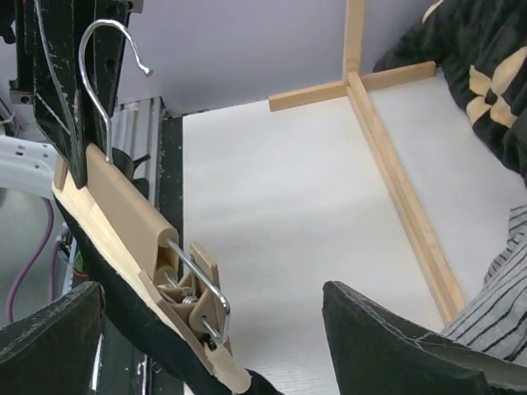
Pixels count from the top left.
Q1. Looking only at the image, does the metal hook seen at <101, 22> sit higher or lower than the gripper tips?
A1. higher

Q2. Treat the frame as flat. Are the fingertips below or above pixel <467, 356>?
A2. above

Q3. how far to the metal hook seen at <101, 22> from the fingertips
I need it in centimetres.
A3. approx. 20.3cm

